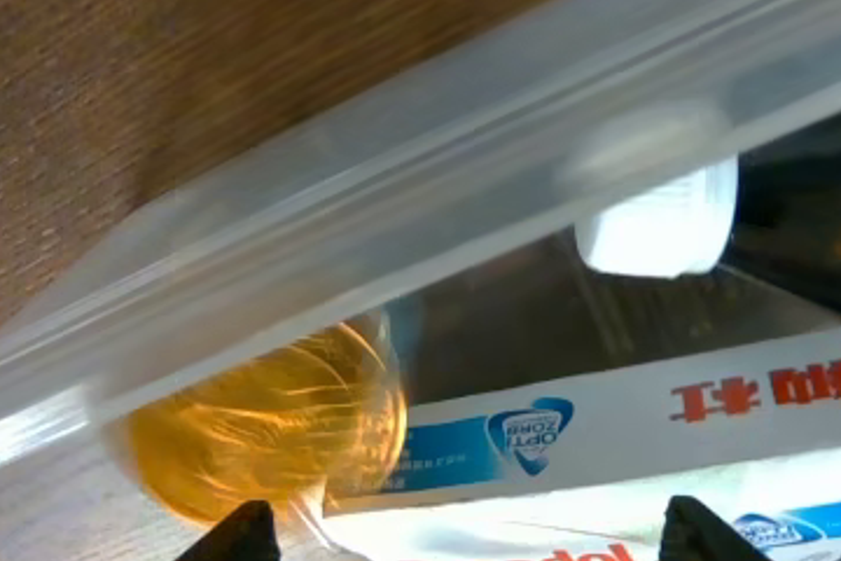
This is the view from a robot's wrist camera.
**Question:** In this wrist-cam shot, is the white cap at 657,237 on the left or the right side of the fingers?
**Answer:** right

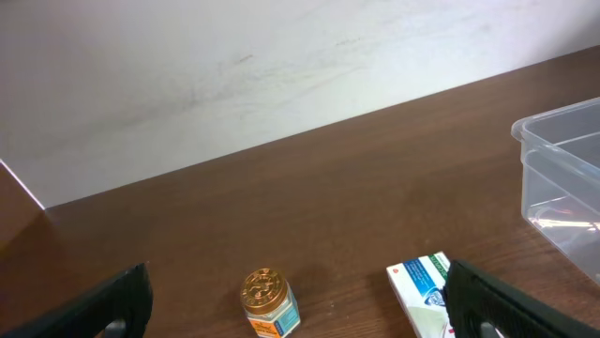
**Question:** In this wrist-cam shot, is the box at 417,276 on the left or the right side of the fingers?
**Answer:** right

